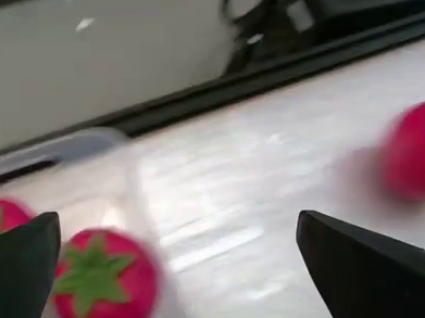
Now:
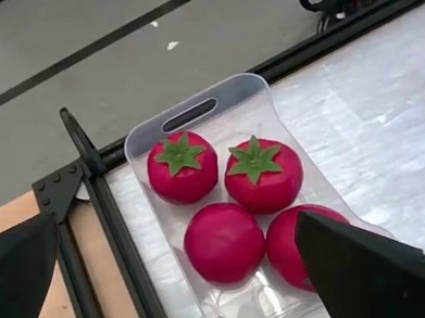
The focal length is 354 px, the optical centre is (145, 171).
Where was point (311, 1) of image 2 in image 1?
[231, 13]
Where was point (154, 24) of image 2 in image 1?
out of view
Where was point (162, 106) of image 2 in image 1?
[60, 90]
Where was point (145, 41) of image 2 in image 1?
[53, 11]
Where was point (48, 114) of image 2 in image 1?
out of view
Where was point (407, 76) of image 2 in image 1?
[305, 157]
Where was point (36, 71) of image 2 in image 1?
out of view
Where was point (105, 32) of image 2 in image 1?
out of view
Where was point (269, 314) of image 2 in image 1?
out of view
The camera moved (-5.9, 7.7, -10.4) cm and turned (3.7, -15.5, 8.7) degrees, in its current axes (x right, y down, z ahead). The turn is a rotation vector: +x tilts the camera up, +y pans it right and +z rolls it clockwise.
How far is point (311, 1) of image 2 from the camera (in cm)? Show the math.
Match in image 1: (231, 13)
Lens distortion: small
With the camera's turn undone = (231, 13) rotated by (-3.7, 15.5, -8.7) degrees = (311, 6)
Shift in y = 6 - 1 = 5 px, too small to triangulate
Depth: about 136.1 cm
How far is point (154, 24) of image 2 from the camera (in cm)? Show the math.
Match in image 1: out of view, so can't triangulate
Depth: about 163.7 cm
